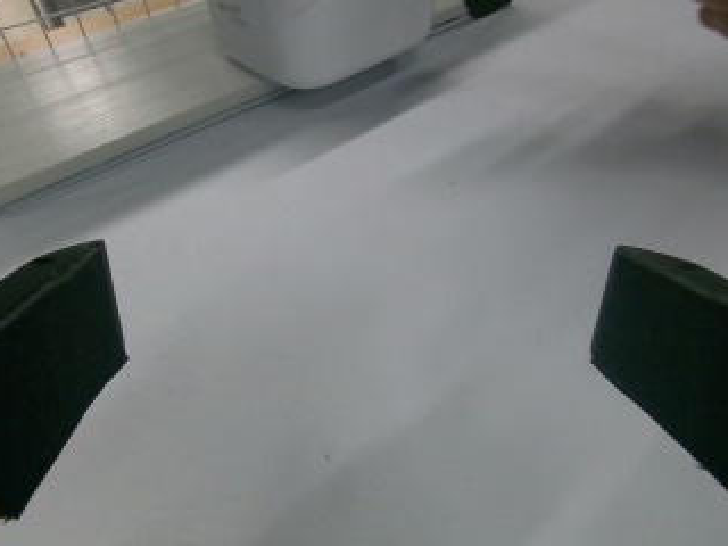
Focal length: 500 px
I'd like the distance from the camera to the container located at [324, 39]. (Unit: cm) Roughly 25.9 cm.
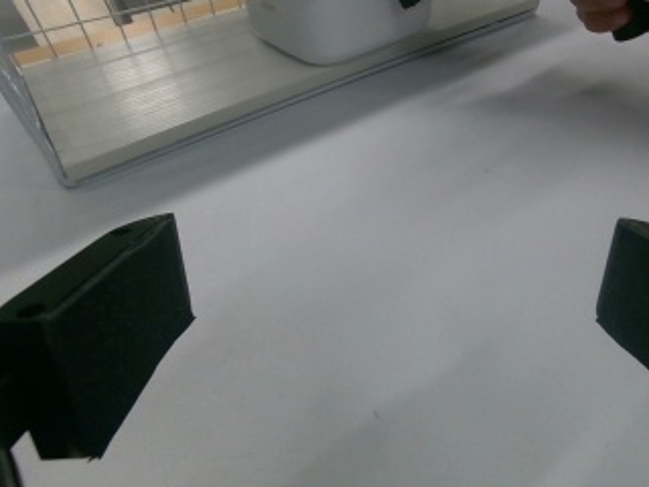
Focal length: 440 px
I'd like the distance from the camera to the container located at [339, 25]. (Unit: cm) Roughly 28.5 cm.
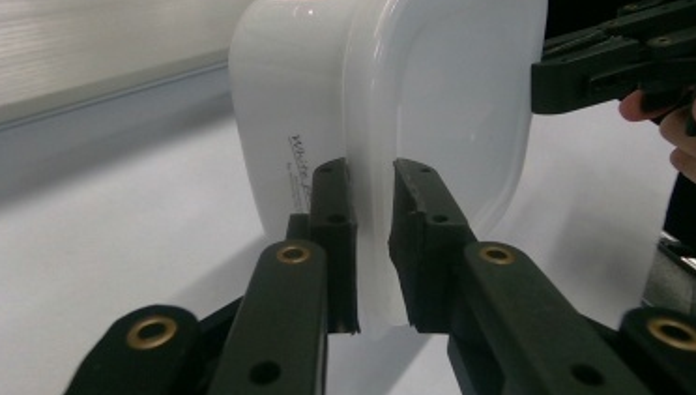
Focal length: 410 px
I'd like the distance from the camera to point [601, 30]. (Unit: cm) Roughly 17.8 cm.
